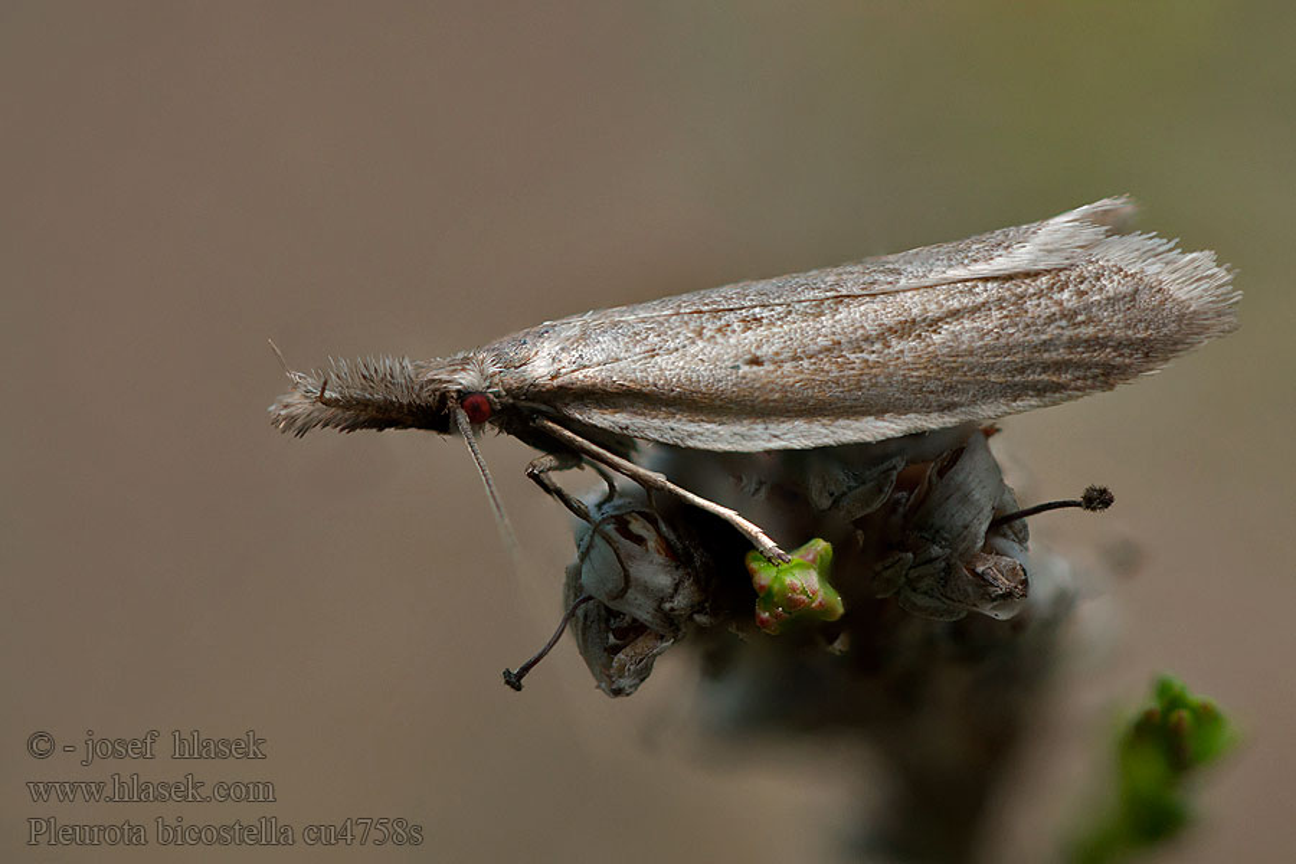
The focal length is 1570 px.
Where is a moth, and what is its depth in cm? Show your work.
Pixel: (810, 356)
Edge pixels: (284, 428), (1234, 291)
Apparent span = sqrt((1234 - 284)^2 + (428 - 291)^2) = 960 px
Actual span: about 1.5 cm
Distance from the camera = focal length * actual span / apparent span = 1570 * 1.5 / 960 = 2.5 cm
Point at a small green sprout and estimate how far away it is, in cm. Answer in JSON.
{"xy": [795, 588], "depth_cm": 2.0}
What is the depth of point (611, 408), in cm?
2.5
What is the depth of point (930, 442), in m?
0.02
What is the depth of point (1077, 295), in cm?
2.4
